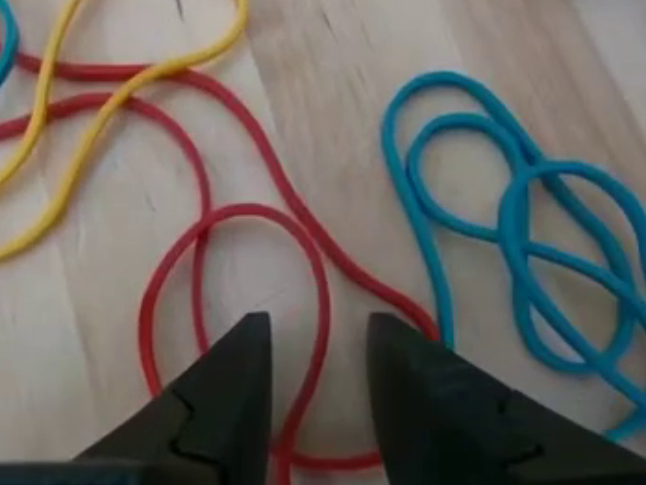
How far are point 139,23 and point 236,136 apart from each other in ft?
0.10

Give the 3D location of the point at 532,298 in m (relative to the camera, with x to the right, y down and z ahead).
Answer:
(0.038, 0.010, 0.115)

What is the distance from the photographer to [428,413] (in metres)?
0.08

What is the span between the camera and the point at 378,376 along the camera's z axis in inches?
3.84

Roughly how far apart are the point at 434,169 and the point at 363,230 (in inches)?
0.78

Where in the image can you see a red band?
(200,269)

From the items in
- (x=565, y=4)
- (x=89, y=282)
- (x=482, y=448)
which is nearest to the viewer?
(x=482, y=448)

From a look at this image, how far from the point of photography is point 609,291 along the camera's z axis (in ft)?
0.40

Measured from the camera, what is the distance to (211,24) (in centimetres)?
12.1

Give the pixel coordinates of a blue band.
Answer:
(558, 269)

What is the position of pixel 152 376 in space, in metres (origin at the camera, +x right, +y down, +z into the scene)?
(-0.029, 0.023, 0.101)

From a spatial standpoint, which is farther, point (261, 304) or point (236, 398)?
point (261, 304)

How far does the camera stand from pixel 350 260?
114 mm

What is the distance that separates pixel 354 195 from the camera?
0.386 feet

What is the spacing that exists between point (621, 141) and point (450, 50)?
41 mm

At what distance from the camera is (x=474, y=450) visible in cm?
6.6

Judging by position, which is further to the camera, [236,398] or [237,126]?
[237,126]

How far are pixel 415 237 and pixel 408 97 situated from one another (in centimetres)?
3.0

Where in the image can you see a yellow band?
(37, 119)

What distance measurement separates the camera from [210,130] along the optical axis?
0.12m
